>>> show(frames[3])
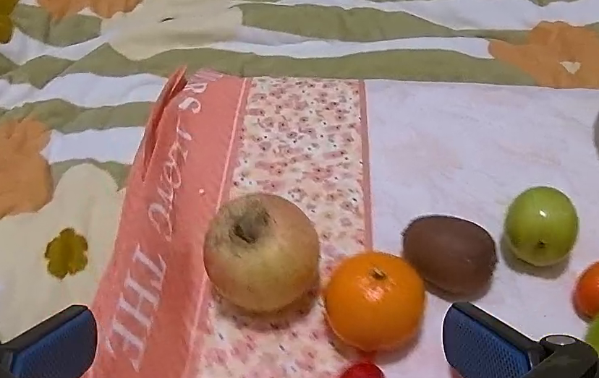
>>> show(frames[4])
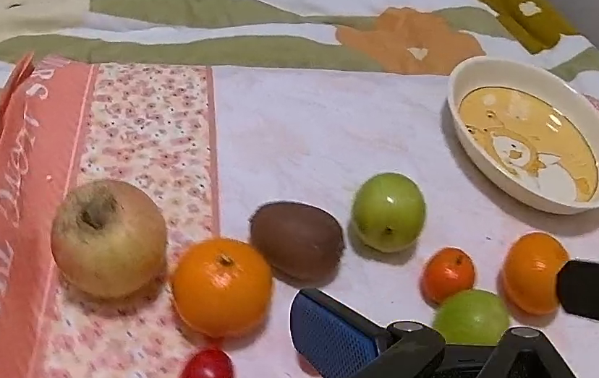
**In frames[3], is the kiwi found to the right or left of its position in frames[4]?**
Right.

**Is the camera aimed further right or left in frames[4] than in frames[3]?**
Right.

